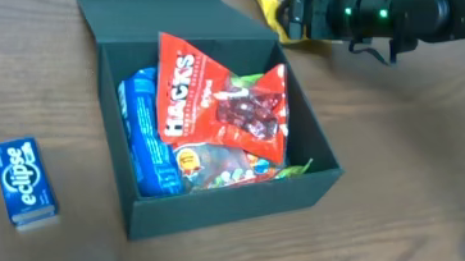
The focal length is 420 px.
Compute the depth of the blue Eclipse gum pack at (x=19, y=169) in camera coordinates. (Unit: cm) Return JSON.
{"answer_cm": 37.6}

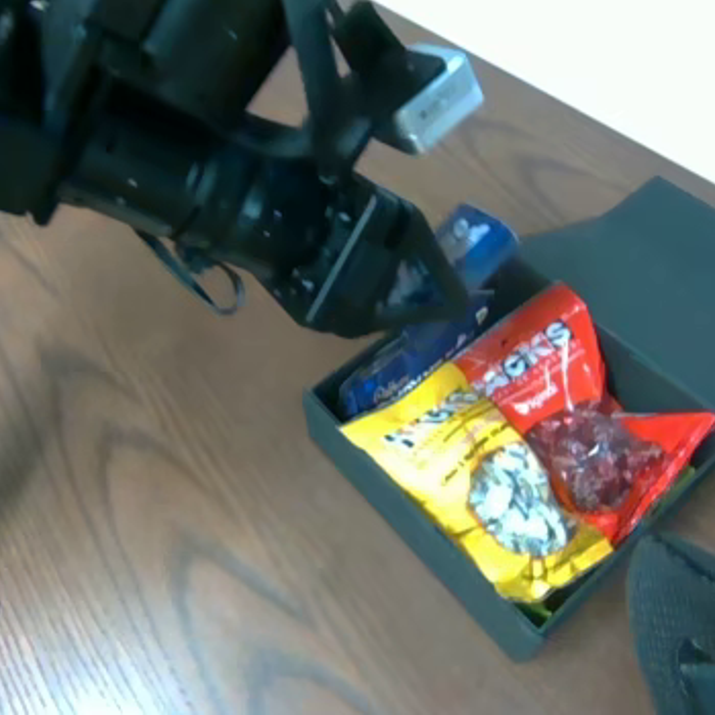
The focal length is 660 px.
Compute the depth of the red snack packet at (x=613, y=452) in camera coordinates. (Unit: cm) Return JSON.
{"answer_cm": 41.1}

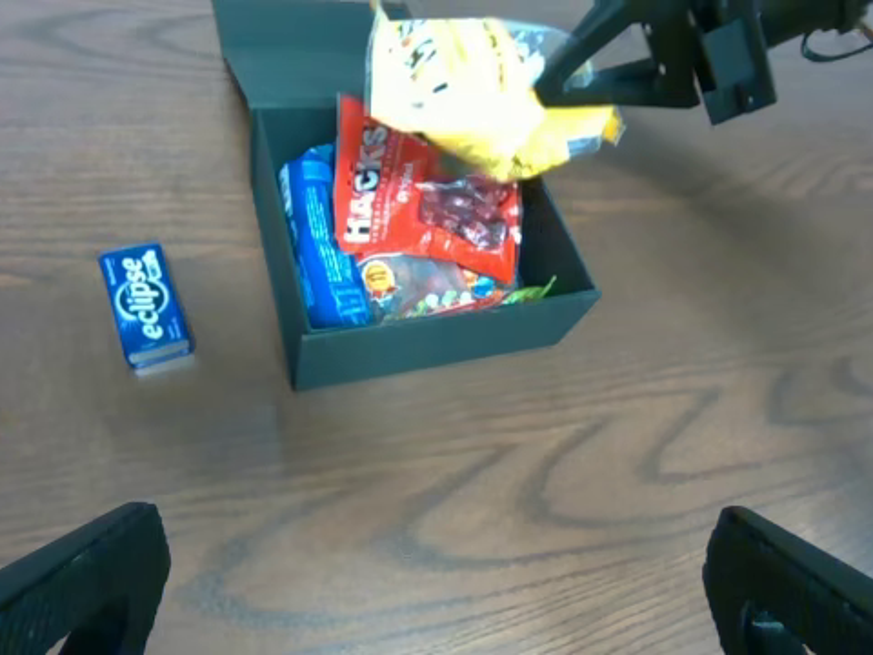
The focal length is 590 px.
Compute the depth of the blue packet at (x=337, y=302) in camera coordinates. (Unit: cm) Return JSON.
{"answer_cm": 38.0}

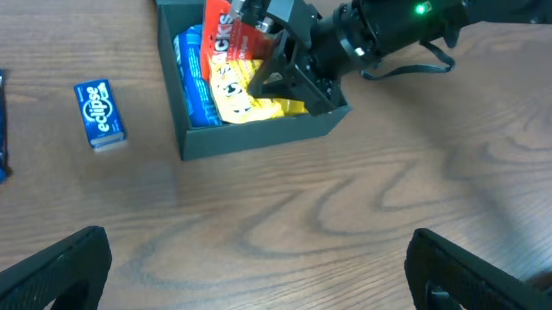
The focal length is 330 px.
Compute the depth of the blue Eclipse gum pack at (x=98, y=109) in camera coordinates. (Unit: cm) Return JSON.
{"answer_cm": 37.3}

